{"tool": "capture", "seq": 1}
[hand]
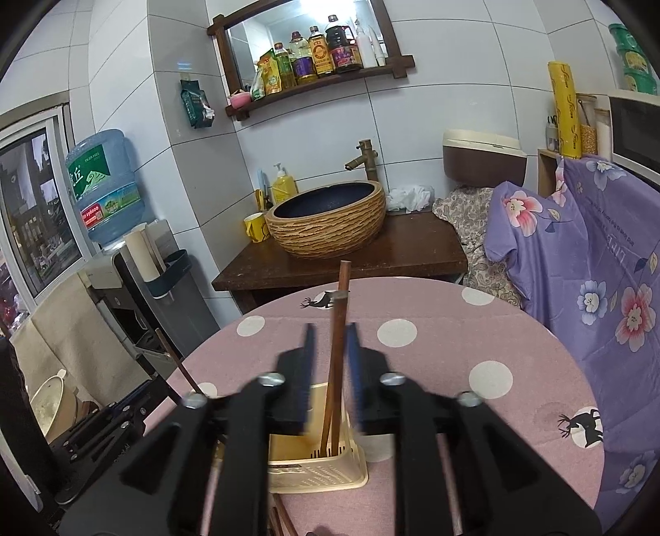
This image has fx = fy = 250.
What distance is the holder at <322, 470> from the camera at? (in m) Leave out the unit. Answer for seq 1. 0.158
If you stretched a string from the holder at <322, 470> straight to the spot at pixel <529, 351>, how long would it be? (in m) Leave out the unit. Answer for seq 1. 0.352
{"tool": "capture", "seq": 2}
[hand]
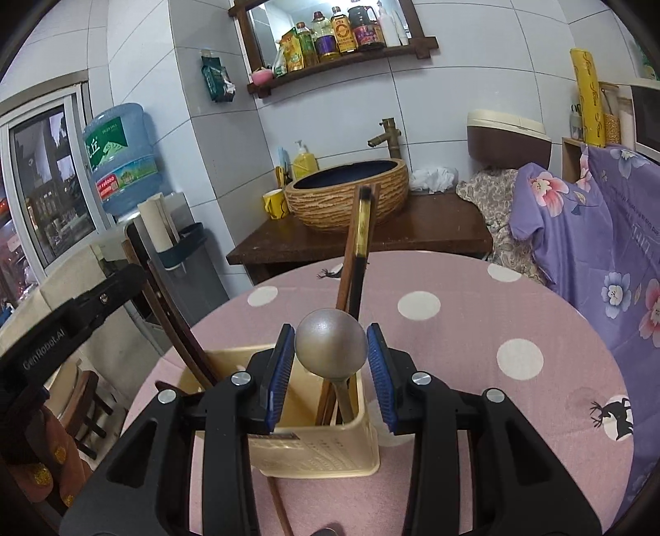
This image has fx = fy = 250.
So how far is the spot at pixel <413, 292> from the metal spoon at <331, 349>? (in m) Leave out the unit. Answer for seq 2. 0.341
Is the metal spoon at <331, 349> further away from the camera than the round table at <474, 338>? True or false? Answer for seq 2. false
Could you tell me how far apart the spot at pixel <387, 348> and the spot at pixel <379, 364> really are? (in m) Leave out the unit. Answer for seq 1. 0.340
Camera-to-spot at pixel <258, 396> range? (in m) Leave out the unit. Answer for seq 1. 0.067
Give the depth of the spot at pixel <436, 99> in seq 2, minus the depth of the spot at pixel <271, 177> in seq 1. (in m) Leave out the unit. -0.323
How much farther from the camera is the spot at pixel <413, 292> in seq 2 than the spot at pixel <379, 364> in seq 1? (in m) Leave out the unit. 0.335
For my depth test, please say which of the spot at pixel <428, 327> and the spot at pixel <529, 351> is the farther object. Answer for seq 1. spot at pixel <428, 327>
